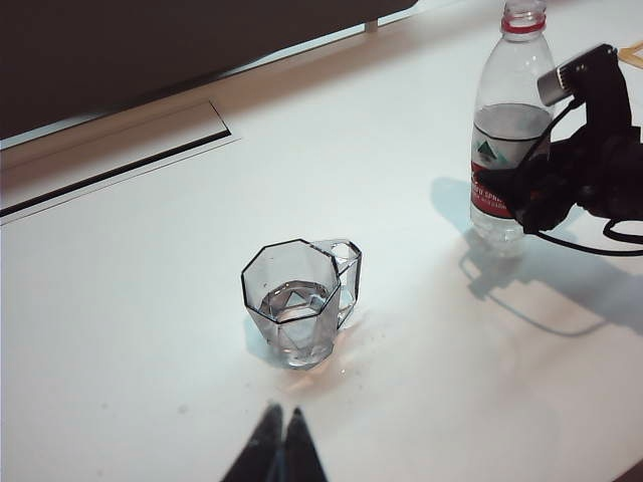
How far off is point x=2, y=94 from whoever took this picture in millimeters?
585 mm

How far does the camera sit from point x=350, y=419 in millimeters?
393 mm

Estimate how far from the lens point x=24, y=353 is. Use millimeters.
449 mm

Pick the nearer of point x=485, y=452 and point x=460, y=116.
Point x=485, y=452

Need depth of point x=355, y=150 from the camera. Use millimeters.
612 mm

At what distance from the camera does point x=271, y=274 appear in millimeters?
401 mm

